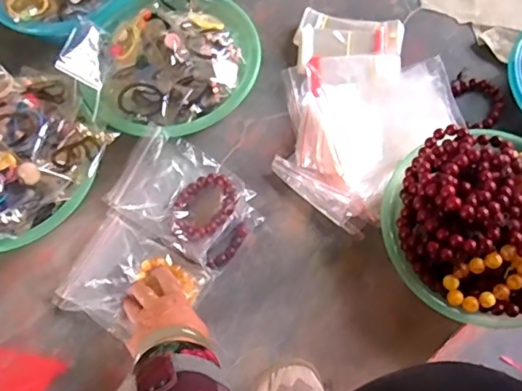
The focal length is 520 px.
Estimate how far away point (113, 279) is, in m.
0.631
